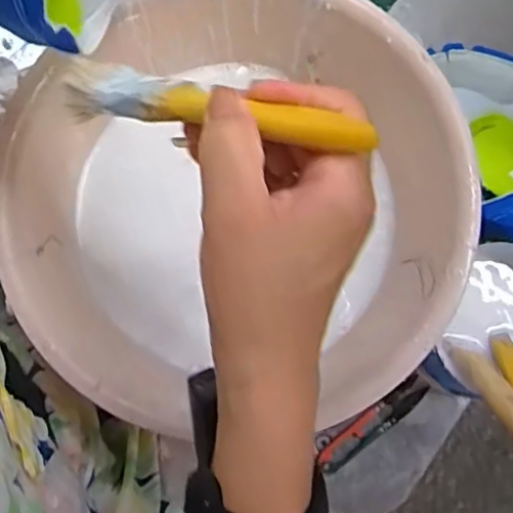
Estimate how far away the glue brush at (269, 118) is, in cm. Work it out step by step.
Opposite edges: (66, 82), (378, 139)
Physical size across the view ≈ 14.0 cm
Size in the image = √((378 − 66)² + (139 − 82)²) = 317 px
Focal length ≈ 640 px
Depth = focal length × physical size ÷ size in the image = 640 × 14.0 ÷ 317 = 28.3 cm
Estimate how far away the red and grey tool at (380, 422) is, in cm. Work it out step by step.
Opposite edges: (319, 463), (424, 379)
Physical size across the view ≈ 10.4 cm
Size in the image = √((424 − 319)² + (463 − 379)²) = 134 px
Depth = focal length × physical size ÷ size in the image = 640 × 10.4 ÷ 134 = 49.7 cm
